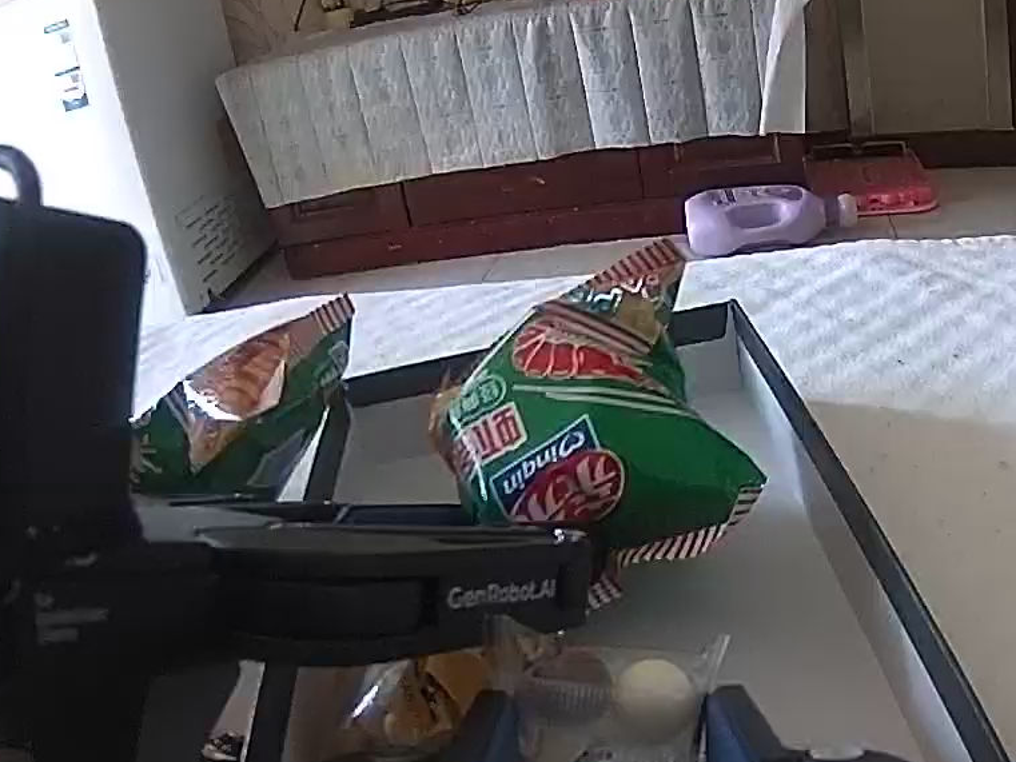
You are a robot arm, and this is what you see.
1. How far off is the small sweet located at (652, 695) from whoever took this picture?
roughly 13.5 centimeters
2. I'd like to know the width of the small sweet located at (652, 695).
roughly 1.2 centimeters
